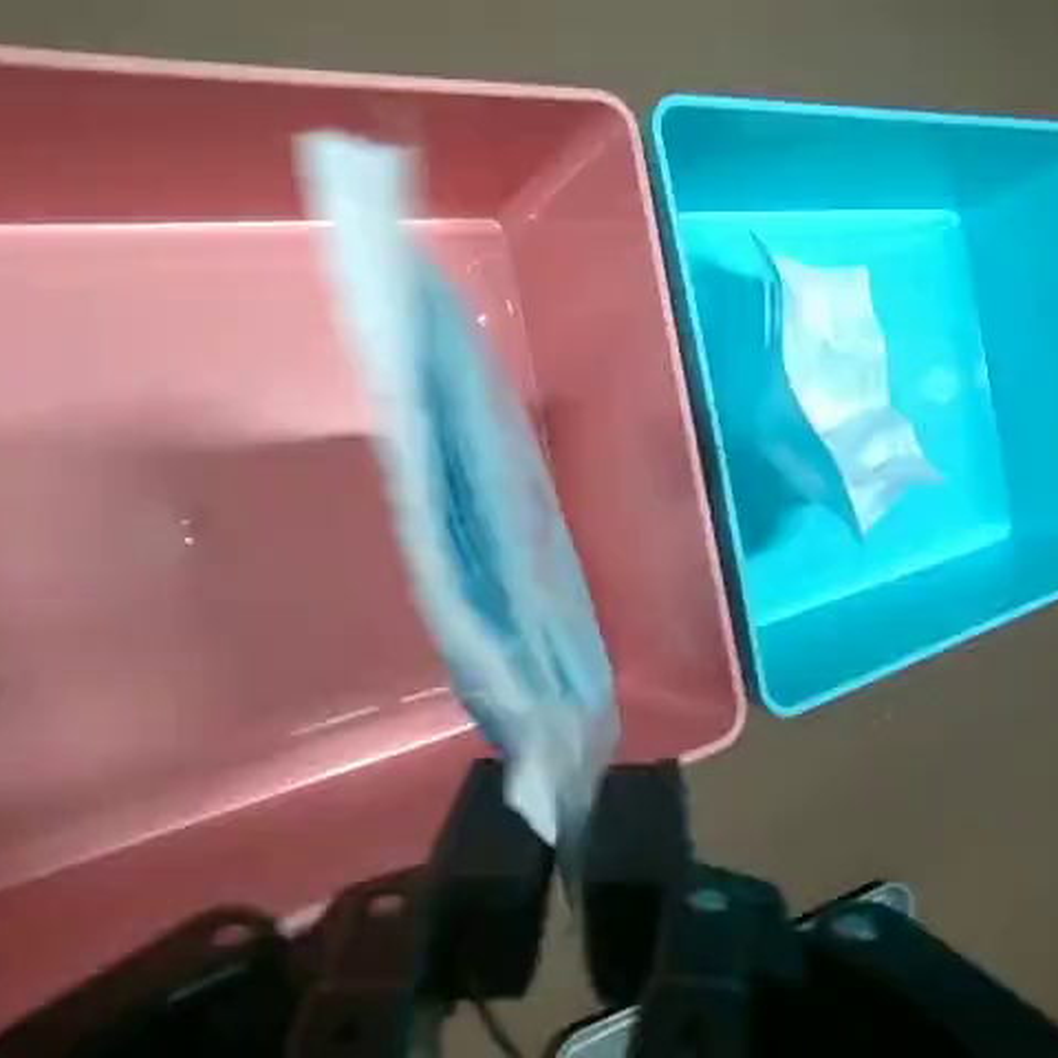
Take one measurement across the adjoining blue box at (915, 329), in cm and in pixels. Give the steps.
Actual size ≈ 24.0 cm
Endpoints: (878, 111), (967, 635)
Size in pixels = √((967 − 878)² + (635 − 111)²) = 532 px
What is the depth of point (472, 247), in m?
0.373
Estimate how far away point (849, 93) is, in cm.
50.0
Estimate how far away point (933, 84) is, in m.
0.540
